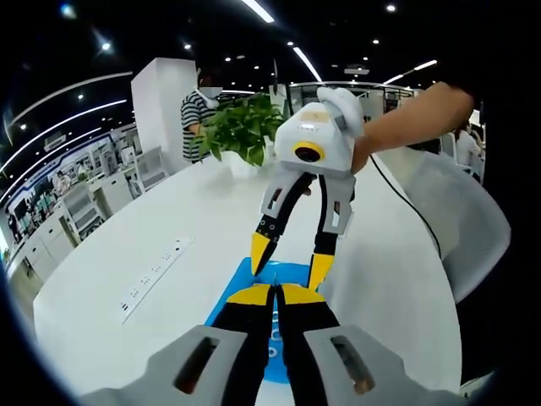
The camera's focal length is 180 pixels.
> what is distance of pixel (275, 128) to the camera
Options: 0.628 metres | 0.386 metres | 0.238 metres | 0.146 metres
0.628 metres
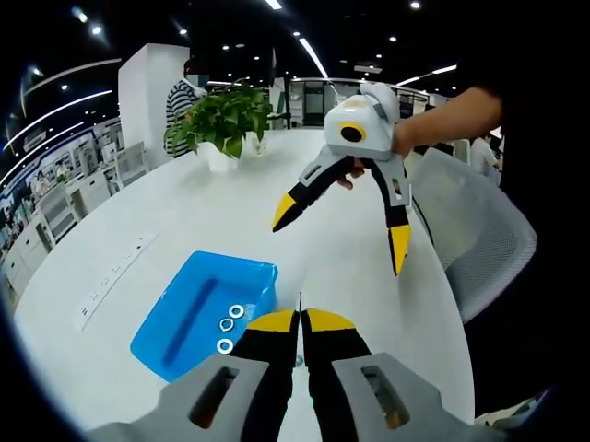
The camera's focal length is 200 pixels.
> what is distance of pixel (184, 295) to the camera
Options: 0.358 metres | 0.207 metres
0.207 metres
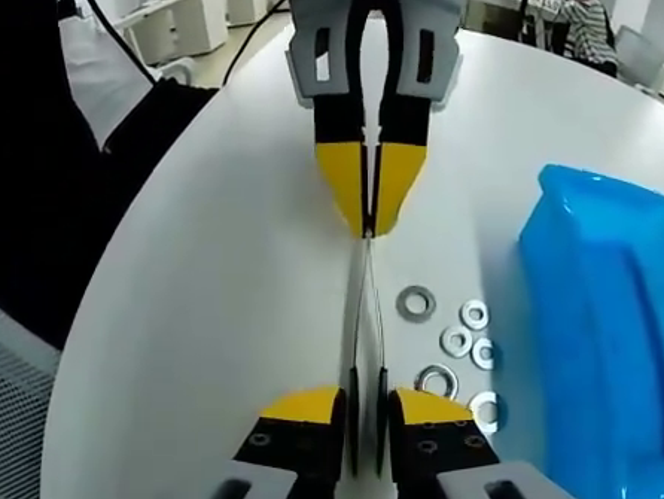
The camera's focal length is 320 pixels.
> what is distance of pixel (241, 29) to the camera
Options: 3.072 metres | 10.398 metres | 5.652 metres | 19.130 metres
3.072 metres
